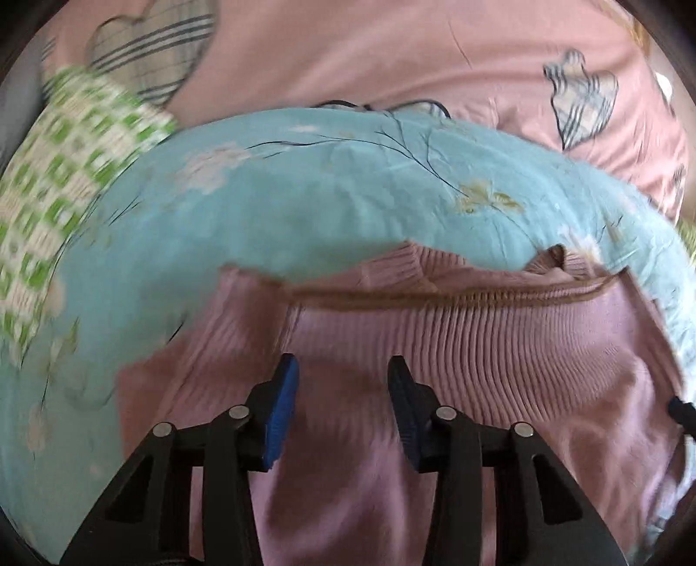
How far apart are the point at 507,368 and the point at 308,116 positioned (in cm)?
28.3

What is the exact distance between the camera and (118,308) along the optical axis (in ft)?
0.504

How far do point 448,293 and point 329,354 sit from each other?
0.227 feet

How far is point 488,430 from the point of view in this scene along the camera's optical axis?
69 mm

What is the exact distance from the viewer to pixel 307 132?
22.5 centimetres

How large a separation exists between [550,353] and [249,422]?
0.525ft

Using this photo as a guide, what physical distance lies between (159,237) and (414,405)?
212 millimetres

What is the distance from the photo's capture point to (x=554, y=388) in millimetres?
110

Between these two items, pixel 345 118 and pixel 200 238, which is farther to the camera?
pixel 345 118

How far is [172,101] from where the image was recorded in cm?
21.6

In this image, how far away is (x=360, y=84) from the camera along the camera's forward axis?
0.760ft

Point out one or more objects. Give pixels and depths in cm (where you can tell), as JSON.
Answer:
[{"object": "teal floral quilt", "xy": [304, 209], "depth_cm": 18.6}, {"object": "green-and-white checked cloth", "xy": [56, 195]}, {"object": "pink ribbed knit garment", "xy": [457, 344], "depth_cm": 12.6}]

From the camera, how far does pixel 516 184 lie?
209 mm

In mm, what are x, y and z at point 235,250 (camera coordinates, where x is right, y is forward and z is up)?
(-74, 175, 29)

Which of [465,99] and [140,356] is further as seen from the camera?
[465,99]

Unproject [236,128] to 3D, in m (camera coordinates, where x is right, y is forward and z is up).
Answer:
(-0.112, 0.230, 0.174)

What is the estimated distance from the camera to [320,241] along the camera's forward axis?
6.89 inches

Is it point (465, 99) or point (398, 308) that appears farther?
point (465, 99)
